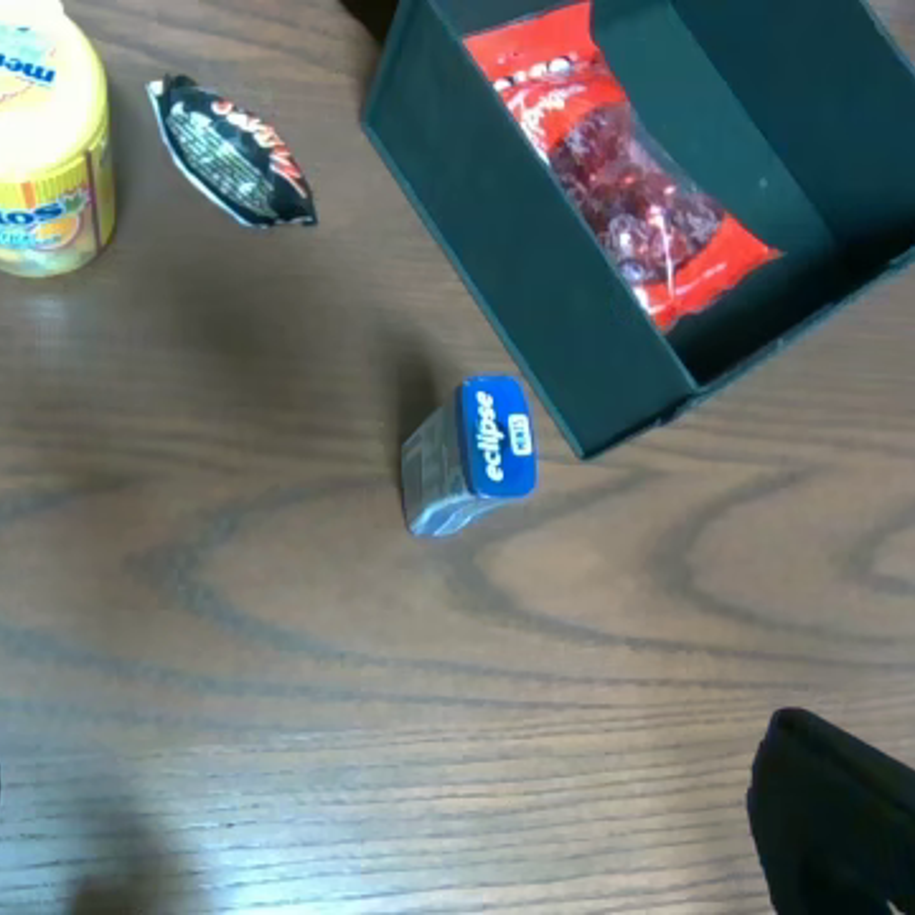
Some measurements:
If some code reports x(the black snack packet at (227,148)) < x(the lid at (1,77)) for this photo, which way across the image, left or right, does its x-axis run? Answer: Left
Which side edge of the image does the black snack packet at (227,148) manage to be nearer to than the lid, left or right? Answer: Right
